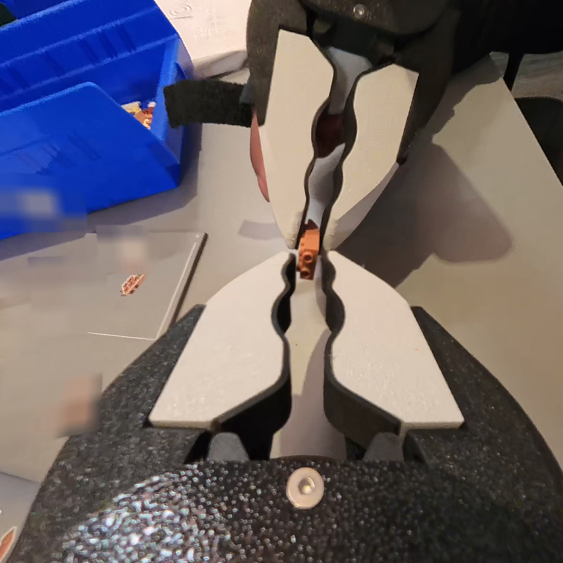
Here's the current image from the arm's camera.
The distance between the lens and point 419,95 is 5.2 in.
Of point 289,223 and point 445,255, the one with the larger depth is point 445,255.
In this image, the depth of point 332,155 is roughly 10.5 in.
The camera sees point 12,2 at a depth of 20.8 in.
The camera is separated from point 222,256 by 9.6 in.
